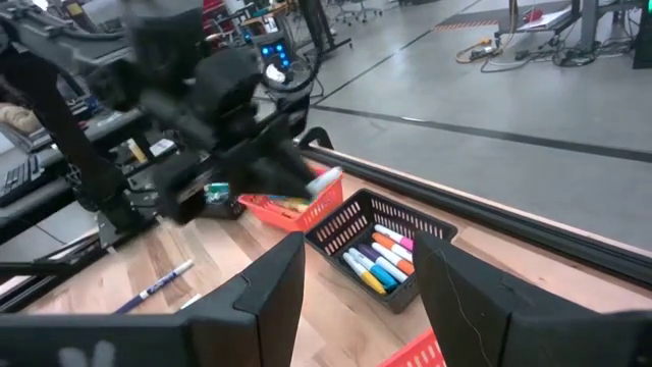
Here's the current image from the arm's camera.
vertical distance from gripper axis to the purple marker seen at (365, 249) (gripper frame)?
Down: 170 mm
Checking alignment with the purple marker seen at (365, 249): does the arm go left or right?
Right
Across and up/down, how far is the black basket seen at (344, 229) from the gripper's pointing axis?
Right: 13 mm / down: 158 mm
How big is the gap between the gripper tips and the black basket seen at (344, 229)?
Around 341 mm
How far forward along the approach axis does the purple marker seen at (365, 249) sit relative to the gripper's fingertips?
Around 273 mm
